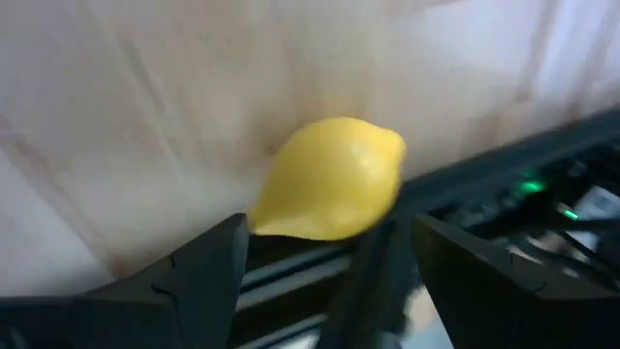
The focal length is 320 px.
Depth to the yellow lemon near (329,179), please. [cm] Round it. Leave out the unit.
11
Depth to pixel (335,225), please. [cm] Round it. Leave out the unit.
11
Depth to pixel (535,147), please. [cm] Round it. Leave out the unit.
17
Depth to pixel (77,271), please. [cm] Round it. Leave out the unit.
13
